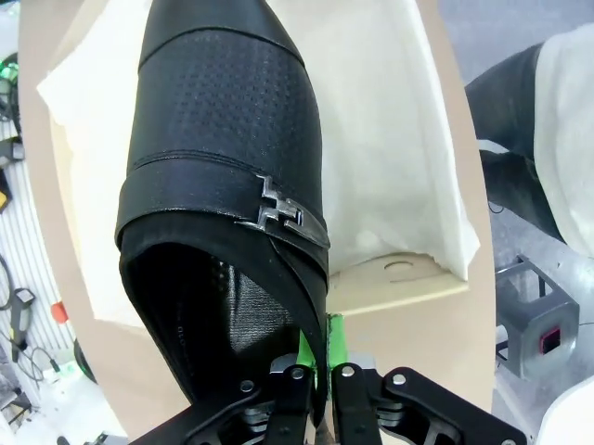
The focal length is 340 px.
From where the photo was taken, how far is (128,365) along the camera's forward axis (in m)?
0.429

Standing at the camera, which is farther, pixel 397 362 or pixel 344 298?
pixel 397 362

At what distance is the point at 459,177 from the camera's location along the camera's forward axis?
33.4 centimetres

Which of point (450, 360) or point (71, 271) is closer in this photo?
point (450, 360)

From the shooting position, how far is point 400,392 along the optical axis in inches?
3.45

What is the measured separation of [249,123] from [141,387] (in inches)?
18.64

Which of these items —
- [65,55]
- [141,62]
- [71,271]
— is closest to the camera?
[141,62]

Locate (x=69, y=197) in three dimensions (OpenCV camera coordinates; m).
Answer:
(-0.283, -0.040, 0.353)

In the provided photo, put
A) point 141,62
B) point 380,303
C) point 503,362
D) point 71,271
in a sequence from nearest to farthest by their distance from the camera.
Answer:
point 141,62 → point 380,303 → point 71,271 → point 503,362

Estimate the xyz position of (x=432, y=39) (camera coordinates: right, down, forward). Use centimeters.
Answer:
(15.0, -20.9, 30.7)

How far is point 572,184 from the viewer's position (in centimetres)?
31.8

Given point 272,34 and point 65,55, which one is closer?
point 272,34

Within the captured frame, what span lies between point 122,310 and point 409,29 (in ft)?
1.301

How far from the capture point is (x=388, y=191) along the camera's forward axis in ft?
1.129

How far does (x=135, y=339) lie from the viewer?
1.370 ft

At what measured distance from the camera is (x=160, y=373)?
423 millimetres

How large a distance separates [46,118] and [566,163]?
0.708 meters

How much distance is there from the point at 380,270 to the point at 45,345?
753 mm

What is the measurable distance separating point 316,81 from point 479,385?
0.434 meters

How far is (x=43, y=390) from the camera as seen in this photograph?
50.9 cm

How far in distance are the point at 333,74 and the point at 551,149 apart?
0.999 feet

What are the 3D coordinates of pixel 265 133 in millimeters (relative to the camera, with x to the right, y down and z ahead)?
(-11, -36, 123)

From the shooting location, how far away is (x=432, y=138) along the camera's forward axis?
0.798ft
